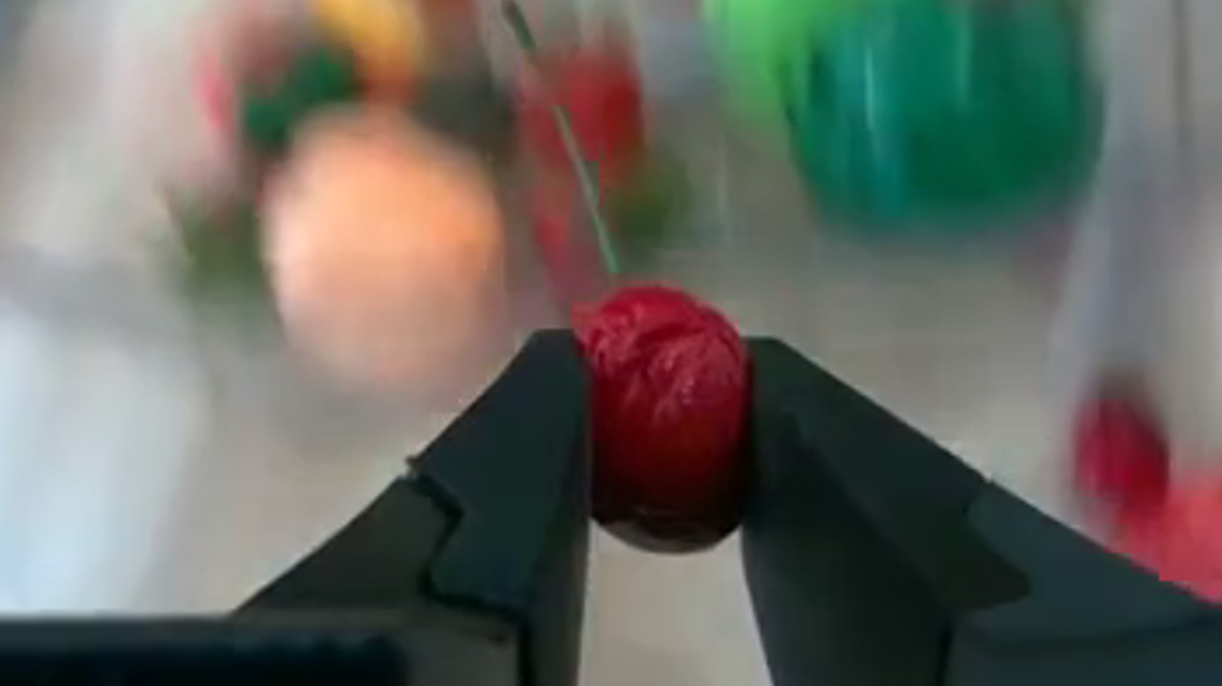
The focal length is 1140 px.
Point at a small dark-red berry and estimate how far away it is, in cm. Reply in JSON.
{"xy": [660, 407], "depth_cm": 9.3}
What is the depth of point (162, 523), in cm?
27.3
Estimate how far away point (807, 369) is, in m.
0.094
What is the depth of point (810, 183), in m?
0.232
